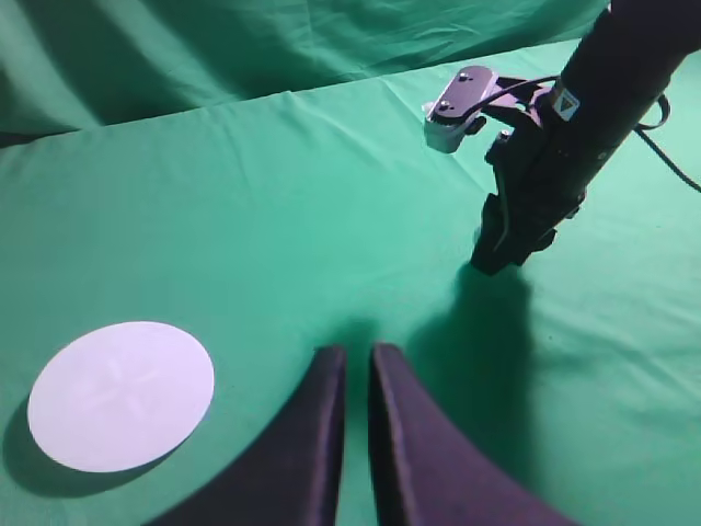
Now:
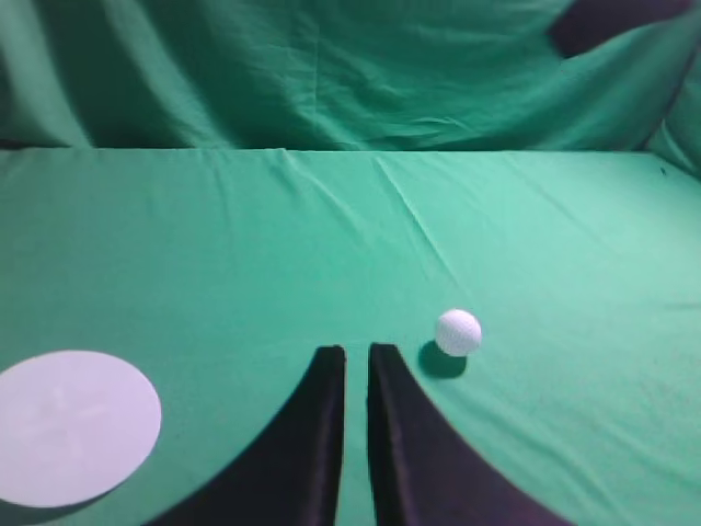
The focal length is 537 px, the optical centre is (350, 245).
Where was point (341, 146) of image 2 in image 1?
[346, 77]
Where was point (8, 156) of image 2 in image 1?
[21, 149]
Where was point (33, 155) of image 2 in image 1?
[45, 144]
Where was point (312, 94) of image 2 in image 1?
[307, 28]
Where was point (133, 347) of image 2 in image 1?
[175, 311]
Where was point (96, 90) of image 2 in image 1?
[91, 67]
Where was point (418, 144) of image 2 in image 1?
[427, 59]
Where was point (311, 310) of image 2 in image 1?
[342, 247]
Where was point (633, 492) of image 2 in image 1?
[698, 370]
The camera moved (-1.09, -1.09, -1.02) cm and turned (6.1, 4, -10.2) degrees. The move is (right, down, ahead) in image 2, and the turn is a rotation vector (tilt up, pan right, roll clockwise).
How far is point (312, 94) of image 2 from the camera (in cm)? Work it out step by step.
In image 1: (307, 28)
Lens distortion: small
With the camera's turn undone = (307, 28) rotated by (-6.1, -4, 10.2) degrees = (305, 84)
Shift in y = 84 − 94 = -10 px
Pixels from centre = 84 − 245 = -161 px
Depth = (focal length × move down − pixels from centre × move ahead) ÷ shift = (537 × (-1.09) − (-161) × (-1.02)) ÷ (-10) = (-585.33 − 164.22) ÷ (-10) = -749.55 ÷ (-10) = 75.0 cm
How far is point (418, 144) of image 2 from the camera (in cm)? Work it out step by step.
In image 1: (427, 59)
Lens distortion: small
With the camera's turn undone = (427, 59) rotated by (-6.1, -4, 10.2) degrees = (413, 135)
Shift in y = 135 − 144 = -9 px, too small to triangulate
Estimated depth ≈ 84.3 cm
